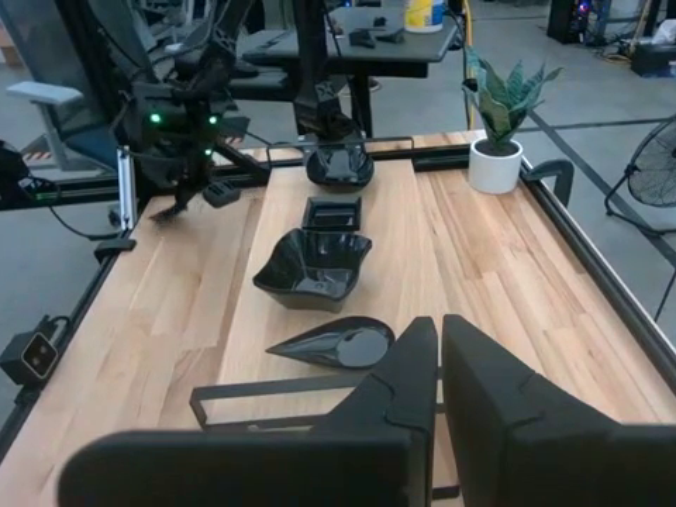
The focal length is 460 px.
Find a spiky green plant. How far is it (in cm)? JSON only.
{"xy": [504, 99], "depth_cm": 74.5}
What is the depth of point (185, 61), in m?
0.63
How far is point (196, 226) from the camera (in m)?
0.80
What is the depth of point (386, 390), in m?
0.07
